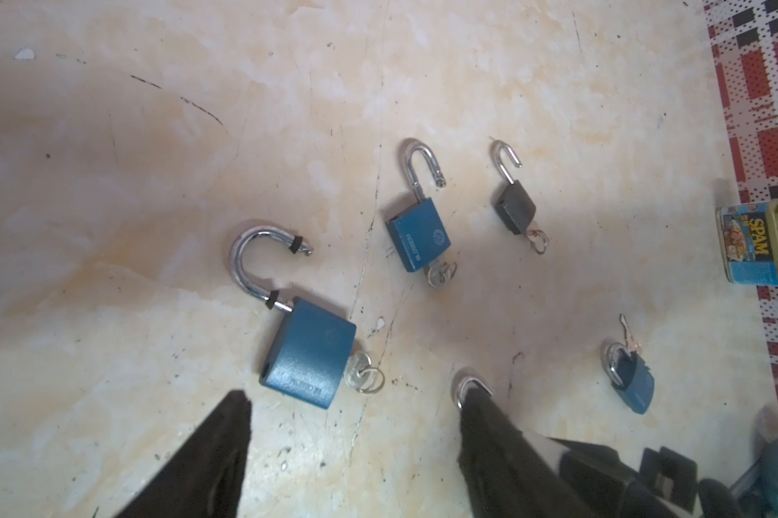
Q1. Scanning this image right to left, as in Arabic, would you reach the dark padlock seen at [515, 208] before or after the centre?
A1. before

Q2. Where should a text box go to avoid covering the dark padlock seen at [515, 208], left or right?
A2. left

